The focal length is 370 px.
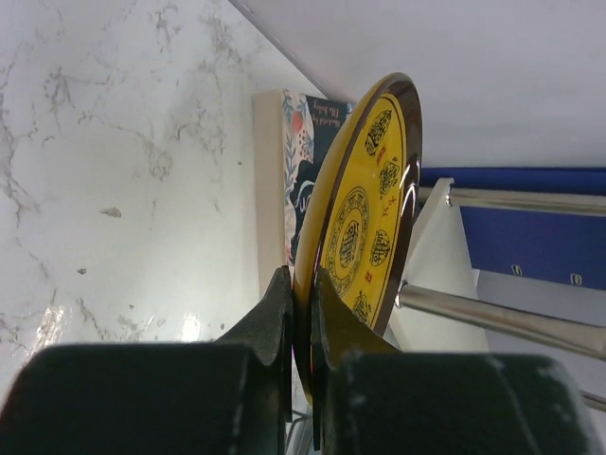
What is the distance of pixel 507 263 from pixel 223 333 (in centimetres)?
47.0

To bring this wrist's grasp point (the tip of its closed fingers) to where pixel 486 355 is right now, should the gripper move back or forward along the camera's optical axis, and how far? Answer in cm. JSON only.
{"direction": "back", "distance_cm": 11.6}

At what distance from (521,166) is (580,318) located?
546mm

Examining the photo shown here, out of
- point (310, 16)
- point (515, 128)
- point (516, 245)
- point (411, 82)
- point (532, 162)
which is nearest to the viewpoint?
point (411, 82)

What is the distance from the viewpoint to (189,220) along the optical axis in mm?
264

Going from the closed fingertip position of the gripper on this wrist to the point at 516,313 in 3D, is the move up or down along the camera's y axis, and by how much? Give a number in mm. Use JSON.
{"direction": "down", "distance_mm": 55}

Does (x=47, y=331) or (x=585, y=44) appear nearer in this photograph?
(x=47, y=331)

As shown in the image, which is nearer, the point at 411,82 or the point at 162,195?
the point at 411,82

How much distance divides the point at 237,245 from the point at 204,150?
8.0 centimetres

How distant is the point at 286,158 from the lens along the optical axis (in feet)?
0.948

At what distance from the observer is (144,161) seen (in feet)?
0.768

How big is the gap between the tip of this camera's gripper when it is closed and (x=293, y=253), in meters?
0.156

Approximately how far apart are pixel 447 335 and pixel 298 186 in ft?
1.180

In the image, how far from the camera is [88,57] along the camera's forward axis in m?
0.204

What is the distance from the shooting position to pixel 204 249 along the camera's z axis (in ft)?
0.909

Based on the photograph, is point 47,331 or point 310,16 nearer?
point 47,331

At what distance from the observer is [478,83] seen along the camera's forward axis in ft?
0.975

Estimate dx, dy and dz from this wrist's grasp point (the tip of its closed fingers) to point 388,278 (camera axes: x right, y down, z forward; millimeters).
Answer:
(52, 12, 83)

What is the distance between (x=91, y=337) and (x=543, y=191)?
1.458 feet

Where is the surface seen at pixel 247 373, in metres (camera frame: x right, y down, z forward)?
(-0.006, 0.015, 0.038)

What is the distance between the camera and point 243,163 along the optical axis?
0.969 feet

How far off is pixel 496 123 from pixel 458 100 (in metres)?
0.050

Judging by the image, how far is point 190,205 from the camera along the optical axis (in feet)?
0.864

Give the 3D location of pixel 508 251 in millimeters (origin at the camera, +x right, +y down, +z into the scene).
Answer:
(297, 33, 546)

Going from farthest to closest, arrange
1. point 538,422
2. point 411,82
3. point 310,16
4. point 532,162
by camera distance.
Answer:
point 532,162 > point 310,16 > point 411,82 > point 538,422

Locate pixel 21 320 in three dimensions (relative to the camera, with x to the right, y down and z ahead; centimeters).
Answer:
(-15.2, 4.8, 19.4)

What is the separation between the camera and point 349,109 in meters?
0.358
